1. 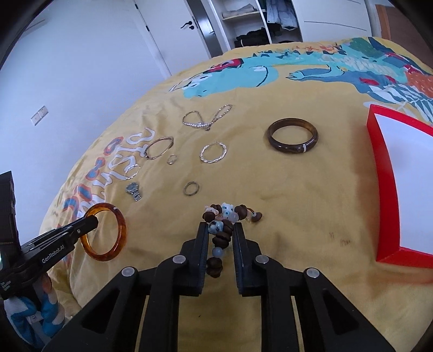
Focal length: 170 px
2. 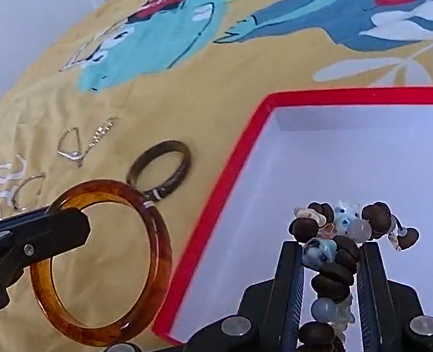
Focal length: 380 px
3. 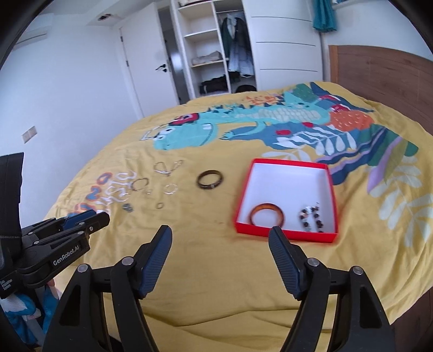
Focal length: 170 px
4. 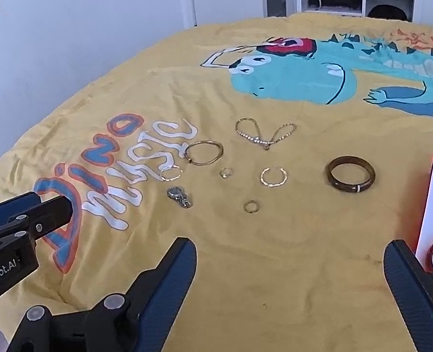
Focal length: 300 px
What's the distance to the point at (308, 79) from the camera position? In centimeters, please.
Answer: 67.1
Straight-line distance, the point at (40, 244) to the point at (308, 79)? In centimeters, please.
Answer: 66.3
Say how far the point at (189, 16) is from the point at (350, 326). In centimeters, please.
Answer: 265.3
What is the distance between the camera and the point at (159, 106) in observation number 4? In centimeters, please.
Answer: 67.7
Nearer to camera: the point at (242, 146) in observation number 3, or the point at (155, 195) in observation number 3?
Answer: point at (155, 195) in observation number 3
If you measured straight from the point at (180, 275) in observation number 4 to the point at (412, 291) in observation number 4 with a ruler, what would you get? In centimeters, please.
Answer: 7.5
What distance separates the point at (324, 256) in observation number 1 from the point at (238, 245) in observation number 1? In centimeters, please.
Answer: 7.9
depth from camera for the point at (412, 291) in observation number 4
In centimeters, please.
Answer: 7.0
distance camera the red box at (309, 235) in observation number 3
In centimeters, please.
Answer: 26.2
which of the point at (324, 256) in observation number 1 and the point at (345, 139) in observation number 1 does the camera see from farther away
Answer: point at (345, 139) in observation number 1
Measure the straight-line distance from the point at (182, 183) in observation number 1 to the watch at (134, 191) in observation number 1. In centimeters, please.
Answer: 9.2
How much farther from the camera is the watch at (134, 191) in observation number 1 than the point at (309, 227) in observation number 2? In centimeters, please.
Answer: 12.6
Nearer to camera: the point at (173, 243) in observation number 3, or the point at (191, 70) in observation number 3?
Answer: point at (173, 243) in observation number 3
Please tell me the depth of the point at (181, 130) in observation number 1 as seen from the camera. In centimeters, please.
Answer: 32.2
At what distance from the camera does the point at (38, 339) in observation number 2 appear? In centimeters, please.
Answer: 29.1
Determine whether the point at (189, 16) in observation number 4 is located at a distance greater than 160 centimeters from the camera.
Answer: yep
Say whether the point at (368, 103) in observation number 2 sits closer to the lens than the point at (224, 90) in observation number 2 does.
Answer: yep
